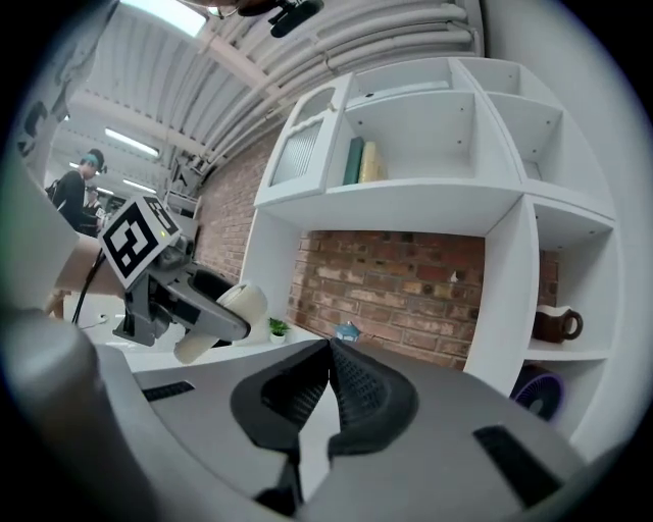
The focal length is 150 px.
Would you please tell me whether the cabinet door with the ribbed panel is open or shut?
It looks shut.
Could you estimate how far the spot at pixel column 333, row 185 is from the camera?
approximately 15.4 inches
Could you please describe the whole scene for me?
A gripper faces a white shelving unit set against a brick wall, with a few items such as books and a brown mug on its shelves. Another robotic gripper with a black-and-white marker is on the left. Behind it, a person stands in a room with a white ceiling, exposed pipes and bright lights.
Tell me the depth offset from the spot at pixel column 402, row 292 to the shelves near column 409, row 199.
approximately -8.9 inches
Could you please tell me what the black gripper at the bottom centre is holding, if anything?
The black gripper does not appear to be holding anything.
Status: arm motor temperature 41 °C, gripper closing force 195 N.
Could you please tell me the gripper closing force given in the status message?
The gripper closing force is 195 N.
